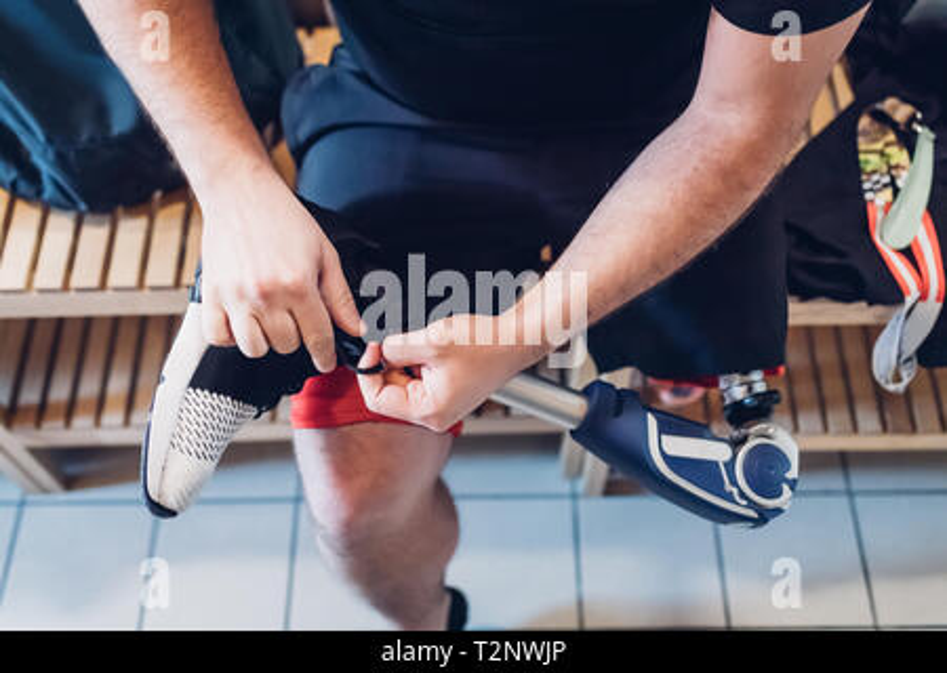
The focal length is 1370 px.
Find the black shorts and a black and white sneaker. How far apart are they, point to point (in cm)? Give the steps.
Black shorts: pixel (531, 213), depth ~ 111.2 cm
Black and white sneaker: pixel (226, 392), depth ~ 103.5 cm
Difference in the image plane ~ 27.4 cm
Depth difference = 111.2 - 103.5 = 7.7 cm
Total distance = sqrt(difference in the image plane**2 + depth difference**2) = sqrt(27.4**2 + 7.7**2) = 28.5 cm
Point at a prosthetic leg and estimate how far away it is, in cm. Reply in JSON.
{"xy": [590, 419], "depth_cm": 103.2}
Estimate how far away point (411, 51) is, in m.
1.058
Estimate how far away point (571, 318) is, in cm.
100.2
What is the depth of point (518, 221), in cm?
111.8
